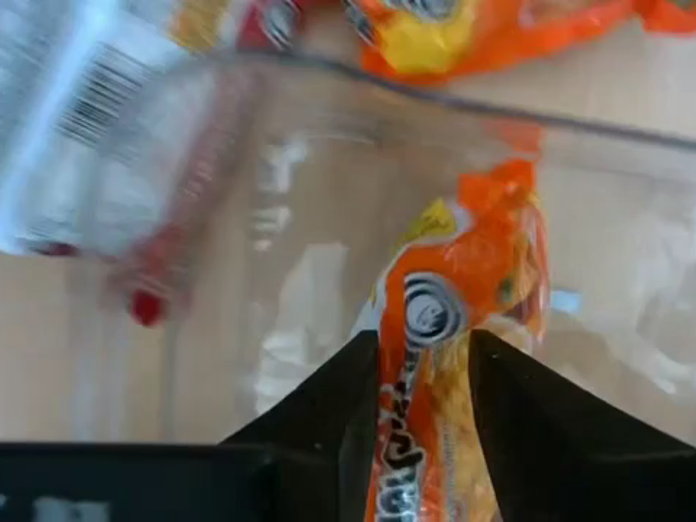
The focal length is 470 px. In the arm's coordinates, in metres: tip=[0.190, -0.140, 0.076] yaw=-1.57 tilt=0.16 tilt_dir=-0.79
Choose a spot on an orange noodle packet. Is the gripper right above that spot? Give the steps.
Orange noodle packet: at (453, 283)
Going straight down, the gripper lands at: (421, 347)
Offset right in the image: about 0.007 m
Offset up in the image: about 0.015 m
Image right, in the arm's axes = (cos(yaw), sin(yaw)) = (cos(-1.57), sin(-1.57)) = (0.001, -1.000)
Image up, in the arm's axes = (-sin(yaw), cos(yaw)) = (1.000, 0.001)
Move = offset right * image right + offset up * image up = 0.007 * (0.001, -1.000) + 0.015 * (1.000, 0.001) = (0.015, -0.007) m
Goal = tip + move = (0.190, -0.140) + (0.015, -0.007) = (0.205, -0.147) m
Length of the move = sqrt(0.015^2 + (-0.007)^2) = 0.017 m
Lined up (within 0.02 m)? 0.017 < 0.02, so yes
